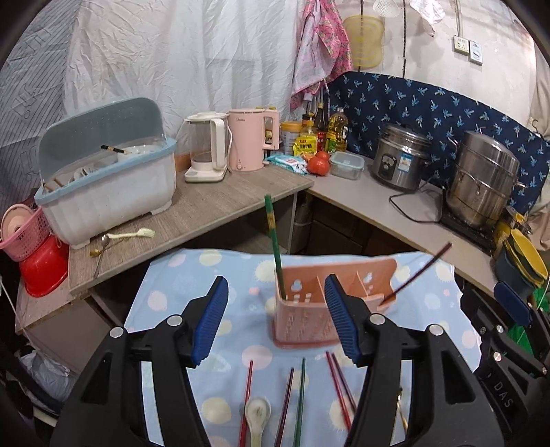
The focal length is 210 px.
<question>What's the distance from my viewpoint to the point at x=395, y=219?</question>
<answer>62.2 centimetres</answer>
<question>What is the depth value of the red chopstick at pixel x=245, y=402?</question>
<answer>23.2 centimetres</answer>
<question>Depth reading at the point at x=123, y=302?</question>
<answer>48.4 centimetres</answer>
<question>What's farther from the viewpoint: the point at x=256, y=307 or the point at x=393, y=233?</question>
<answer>the point at x=393, y=233</answer>
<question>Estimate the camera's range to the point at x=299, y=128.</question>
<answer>91.5 centimetres</answer>
